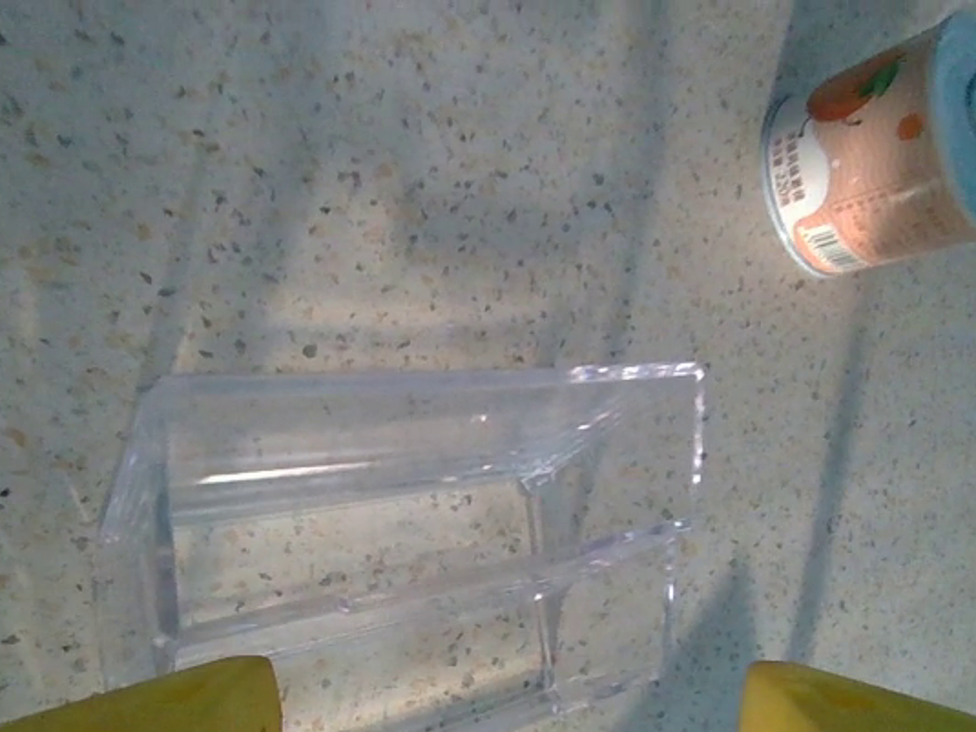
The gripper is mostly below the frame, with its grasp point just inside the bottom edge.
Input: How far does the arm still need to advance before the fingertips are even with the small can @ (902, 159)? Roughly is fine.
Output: 18 cm
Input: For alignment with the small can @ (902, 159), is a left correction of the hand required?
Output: No
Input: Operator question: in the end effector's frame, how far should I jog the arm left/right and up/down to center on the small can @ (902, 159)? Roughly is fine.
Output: 13 cm right; 5 cm up
